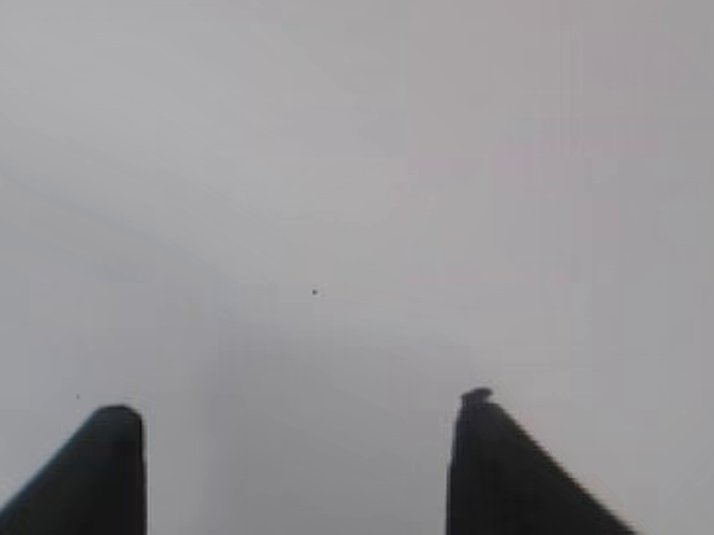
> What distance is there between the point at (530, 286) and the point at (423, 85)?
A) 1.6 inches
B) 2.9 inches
B) 2.9 inches
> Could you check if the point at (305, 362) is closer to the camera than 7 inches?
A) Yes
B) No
B) No
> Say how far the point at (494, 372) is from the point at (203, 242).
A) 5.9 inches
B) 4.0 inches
B) 4.0 inches
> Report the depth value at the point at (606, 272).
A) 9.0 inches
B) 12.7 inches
B) 12.7 inches
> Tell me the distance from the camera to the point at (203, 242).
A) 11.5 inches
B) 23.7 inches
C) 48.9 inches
A) 11.5 inches
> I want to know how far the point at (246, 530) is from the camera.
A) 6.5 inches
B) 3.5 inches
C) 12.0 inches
C) 12.0 inches
